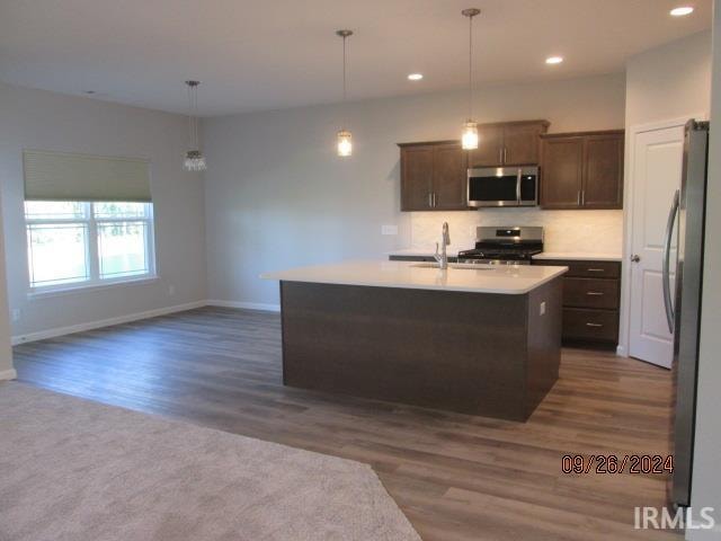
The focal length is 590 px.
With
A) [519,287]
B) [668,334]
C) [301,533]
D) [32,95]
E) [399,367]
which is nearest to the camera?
[301,533]

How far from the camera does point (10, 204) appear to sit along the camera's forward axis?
6047 mm

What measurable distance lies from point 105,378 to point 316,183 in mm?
3692

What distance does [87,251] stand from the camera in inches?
273

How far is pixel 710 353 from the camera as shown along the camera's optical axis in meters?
2.34

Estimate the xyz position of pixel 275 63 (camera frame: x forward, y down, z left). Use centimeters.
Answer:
(529, -185, 76)

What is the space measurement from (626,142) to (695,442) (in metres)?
3.59

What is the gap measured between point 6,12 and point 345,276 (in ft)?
9.34

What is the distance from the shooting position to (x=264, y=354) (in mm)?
5551

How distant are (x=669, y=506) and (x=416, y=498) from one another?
1150 millimetres

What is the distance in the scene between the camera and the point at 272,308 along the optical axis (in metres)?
7.97

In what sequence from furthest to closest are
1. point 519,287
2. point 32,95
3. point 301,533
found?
point 32,95 → point 519,287 → point 301,533

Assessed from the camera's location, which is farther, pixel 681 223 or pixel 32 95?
pixel 32 95

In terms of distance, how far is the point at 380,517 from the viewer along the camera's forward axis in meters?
2.61

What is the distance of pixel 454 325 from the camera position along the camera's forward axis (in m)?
3.84

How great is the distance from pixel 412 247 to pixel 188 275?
329 centimetres

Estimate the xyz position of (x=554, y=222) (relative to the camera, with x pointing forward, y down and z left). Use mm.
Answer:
(6242, -506, -2055)

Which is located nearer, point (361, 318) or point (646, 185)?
point (361, 318)

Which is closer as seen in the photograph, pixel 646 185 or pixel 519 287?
pixel 519 287

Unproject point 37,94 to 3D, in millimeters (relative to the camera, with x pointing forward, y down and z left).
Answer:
(6238, -1863, 3411)

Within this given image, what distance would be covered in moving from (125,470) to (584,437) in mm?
2587

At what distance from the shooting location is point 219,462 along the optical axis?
319cm

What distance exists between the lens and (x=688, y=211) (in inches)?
96.4
